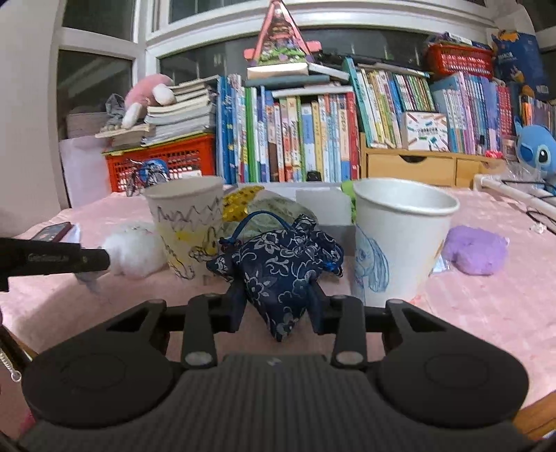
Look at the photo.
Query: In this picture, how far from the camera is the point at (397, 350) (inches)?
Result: 2.2
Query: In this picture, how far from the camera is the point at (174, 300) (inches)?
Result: 8.1
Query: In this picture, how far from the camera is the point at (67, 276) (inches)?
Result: 9.3
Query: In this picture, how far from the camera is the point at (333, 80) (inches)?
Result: 22.8
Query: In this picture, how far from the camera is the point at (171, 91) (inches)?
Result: 24.1
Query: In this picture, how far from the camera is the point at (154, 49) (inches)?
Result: 30.7
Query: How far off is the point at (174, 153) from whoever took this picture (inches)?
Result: 25.5
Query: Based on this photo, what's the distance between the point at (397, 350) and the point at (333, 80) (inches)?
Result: 26.1
